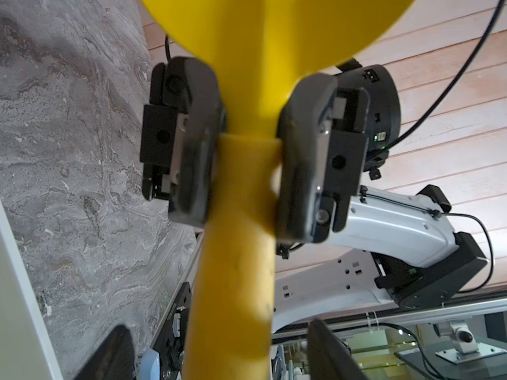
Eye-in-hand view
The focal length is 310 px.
Query: In the wrist camera image, what side-to-side and up-down translation aligns the tool tip with the yellow handle at (231,308)?
Result: 0.3 centimeters right, then 1.2 centimeters up.
Query: Please tell me the depth of the yellow handle at (231,308) as seen from the camera.
1) 8.9 centimeters
2) 5.0 centimeters
Result: 1
